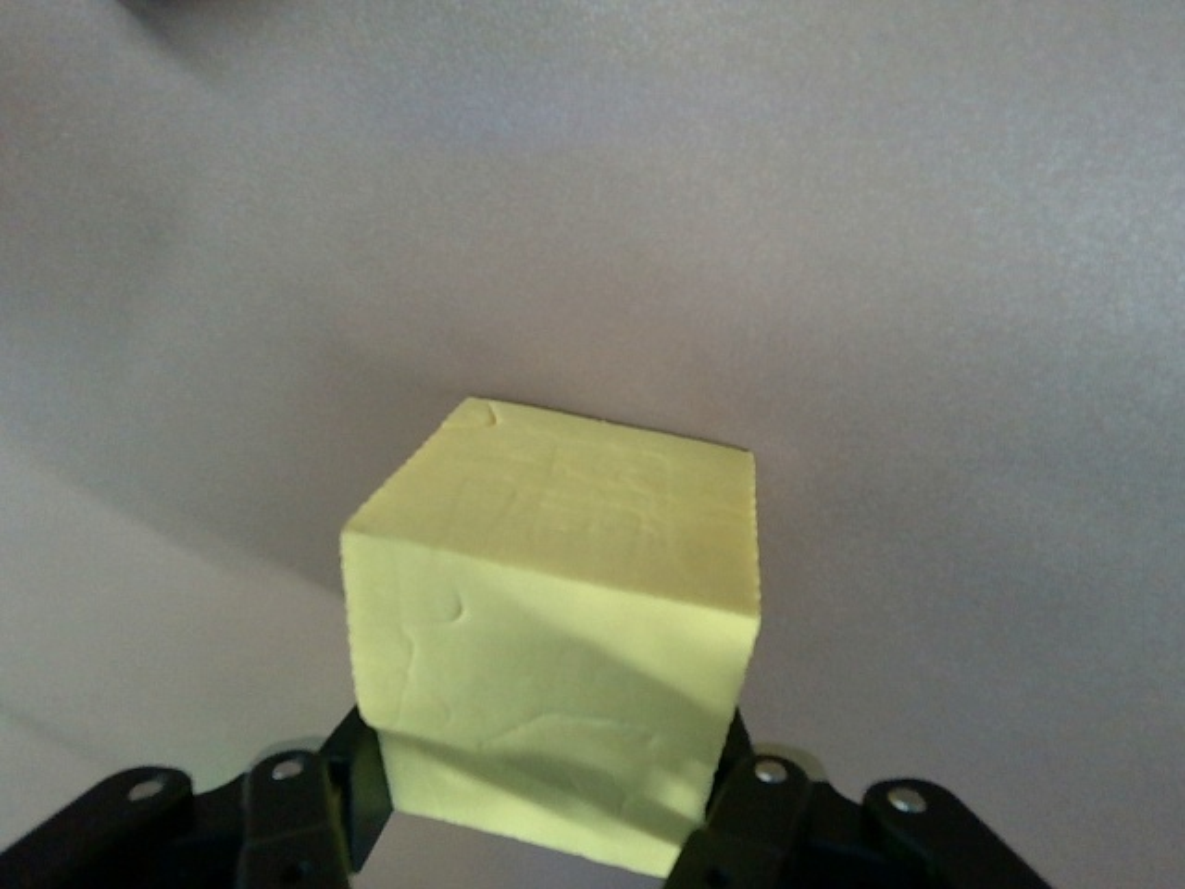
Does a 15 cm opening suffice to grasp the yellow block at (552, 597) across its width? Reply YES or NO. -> YES.
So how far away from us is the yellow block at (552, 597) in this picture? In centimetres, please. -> The z-distance from the camera to the yellow block at (552, 597) is 10.3 cm.
